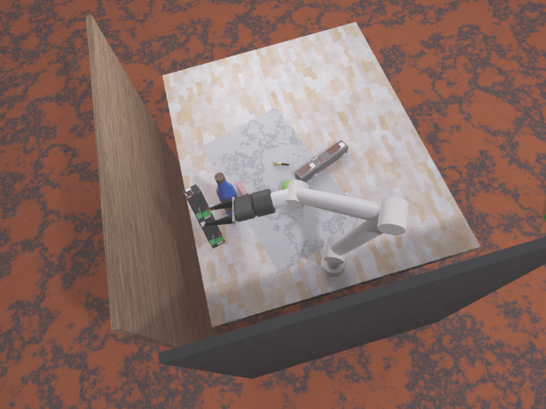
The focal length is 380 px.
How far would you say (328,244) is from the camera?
3.619 feet

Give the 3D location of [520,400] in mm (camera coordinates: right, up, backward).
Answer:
(1074, -848, -1668)

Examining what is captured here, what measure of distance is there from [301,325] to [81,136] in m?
2.299

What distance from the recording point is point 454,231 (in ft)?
4.143

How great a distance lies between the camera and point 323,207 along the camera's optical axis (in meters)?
0.980

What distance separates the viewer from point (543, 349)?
1743 mm

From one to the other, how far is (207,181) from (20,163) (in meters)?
1.752

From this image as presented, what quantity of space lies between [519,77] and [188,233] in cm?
223.1

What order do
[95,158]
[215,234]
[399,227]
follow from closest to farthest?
[399,227], [215,234], [95,158]

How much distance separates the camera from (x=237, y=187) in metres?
1.399

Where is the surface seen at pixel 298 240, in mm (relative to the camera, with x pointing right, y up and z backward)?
(85, -122, -1298)

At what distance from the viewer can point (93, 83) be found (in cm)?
123.5

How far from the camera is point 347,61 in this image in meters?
1.623

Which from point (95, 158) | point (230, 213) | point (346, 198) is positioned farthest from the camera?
point (95, 158)

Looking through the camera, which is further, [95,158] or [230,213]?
[95,158]

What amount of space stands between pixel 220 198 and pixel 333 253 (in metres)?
0.406

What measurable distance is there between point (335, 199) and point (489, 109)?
1886 millimetres

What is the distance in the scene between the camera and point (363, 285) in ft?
6.376

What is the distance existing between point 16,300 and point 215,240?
1586mm

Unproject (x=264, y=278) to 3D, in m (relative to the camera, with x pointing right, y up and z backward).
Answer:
(-0.029, -0.241, -1.255)

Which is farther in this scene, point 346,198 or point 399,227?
point 346,198

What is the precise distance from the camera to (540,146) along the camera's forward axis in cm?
218.7
